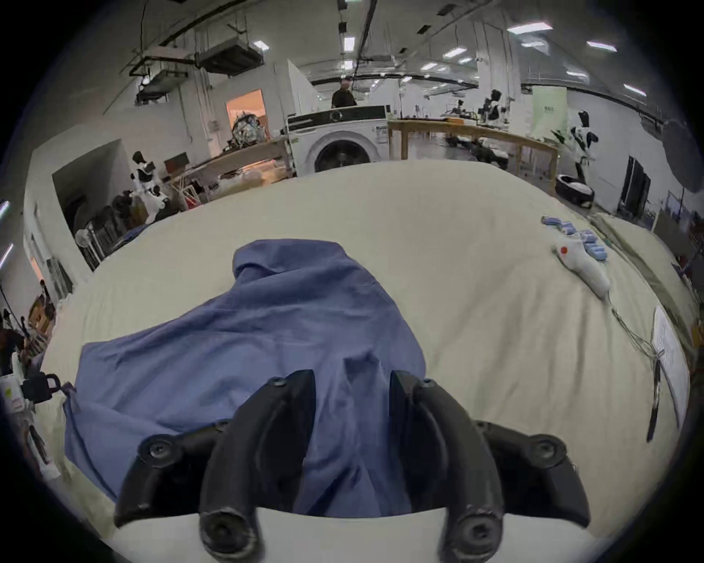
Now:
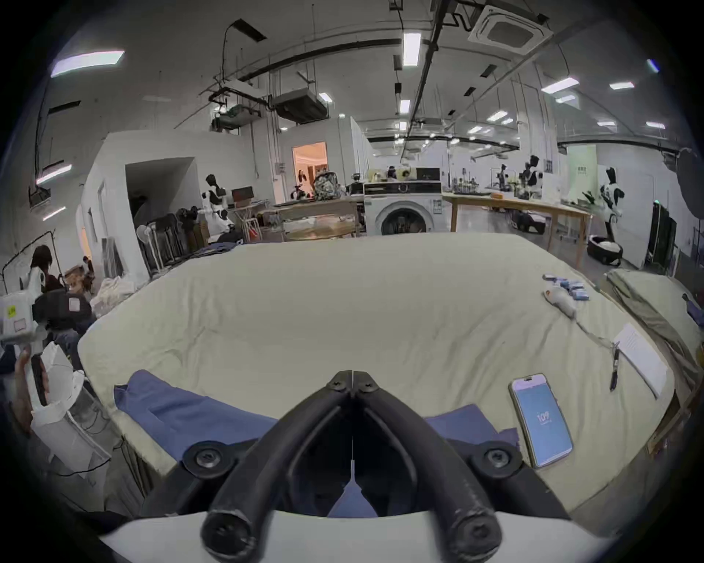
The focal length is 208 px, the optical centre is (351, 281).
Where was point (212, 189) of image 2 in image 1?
[141, 167]
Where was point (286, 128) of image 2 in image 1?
[217, 83]
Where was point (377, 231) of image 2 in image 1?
[309, 170]
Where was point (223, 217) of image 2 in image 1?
[156, 193]
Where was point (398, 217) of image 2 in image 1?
[336, 154]
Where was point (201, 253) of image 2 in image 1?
[112, 248]
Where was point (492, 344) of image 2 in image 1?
[486, 400]
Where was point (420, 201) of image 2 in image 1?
[359, 130]
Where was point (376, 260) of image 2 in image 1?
[280, 209]
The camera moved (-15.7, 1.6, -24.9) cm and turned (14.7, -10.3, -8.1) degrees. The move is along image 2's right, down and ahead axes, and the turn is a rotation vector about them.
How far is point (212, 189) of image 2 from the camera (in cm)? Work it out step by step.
Same point in image 1: (141, 167)
Lens distortion: too large to triangulate
Depth by eye: about 312.2 cm
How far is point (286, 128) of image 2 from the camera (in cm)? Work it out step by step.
Same point in image 1: (217, 83)
Lens distortion: too large to triangulate
Depth by eye: about 539.7 cm
